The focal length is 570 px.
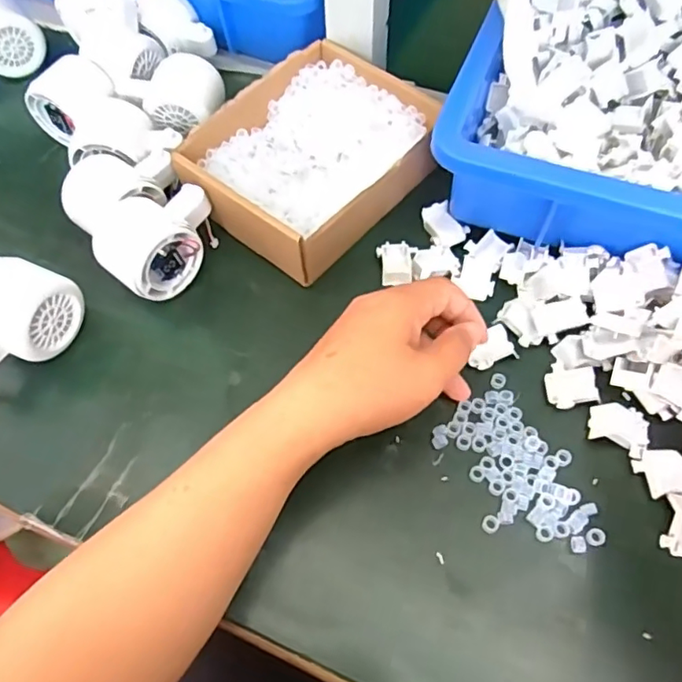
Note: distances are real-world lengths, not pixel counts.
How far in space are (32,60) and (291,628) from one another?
54.3 cm

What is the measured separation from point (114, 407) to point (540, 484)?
10.52 inches

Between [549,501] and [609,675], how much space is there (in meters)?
0.087

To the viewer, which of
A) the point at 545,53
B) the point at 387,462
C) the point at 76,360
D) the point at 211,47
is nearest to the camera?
the point at 387,462

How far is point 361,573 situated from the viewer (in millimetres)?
315

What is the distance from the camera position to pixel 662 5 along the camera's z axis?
41.2 cm

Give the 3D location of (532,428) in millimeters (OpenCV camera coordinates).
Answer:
(117, 54, 352)

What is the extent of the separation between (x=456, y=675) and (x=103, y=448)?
0.788 feet

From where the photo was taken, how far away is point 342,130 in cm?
45.9

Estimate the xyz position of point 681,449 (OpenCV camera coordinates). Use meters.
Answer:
(0.199, 0.063, 0.336)

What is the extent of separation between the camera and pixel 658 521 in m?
0.322

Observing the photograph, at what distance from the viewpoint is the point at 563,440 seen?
347mm

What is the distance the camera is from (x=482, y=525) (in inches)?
12.86

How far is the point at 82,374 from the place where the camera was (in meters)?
0.385

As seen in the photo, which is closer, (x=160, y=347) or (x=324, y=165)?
(x=160, y=347)

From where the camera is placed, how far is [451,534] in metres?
0.326

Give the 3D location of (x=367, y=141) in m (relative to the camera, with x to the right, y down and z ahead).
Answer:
(0.021, -0.158, 0.453)

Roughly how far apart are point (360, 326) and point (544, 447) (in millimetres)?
138

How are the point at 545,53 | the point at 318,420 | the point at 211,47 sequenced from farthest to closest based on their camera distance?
the point at 211,47 > the point at 545,53 > the point at 318,420

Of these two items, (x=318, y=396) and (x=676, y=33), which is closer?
(x=318, y=396)

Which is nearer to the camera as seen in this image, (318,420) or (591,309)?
(318,420)

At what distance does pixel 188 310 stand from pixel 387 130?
0.681 feet

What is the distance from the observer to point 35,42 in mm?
526
